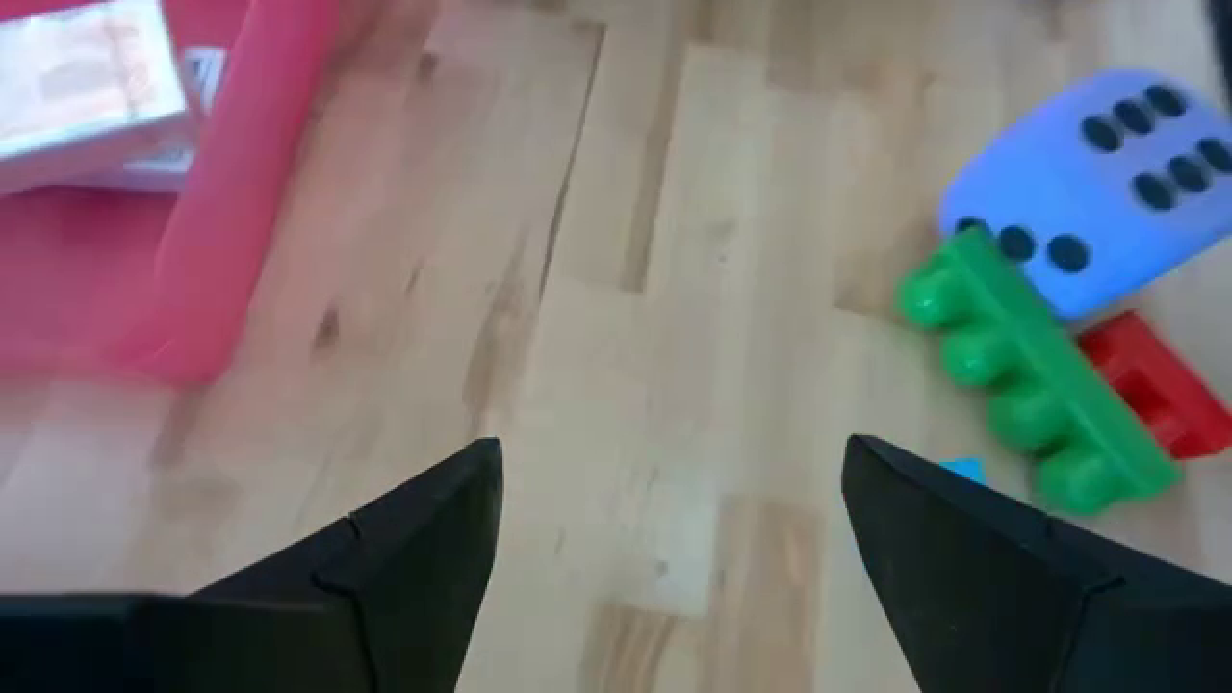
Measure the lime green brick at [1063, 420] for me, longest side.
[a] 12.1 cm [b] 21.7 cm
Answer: a
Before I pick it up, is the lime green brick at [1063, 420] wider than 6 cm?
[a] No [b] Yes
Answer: a
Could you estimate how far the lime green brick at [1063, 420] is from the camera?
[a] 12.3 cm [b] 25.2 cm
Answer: b
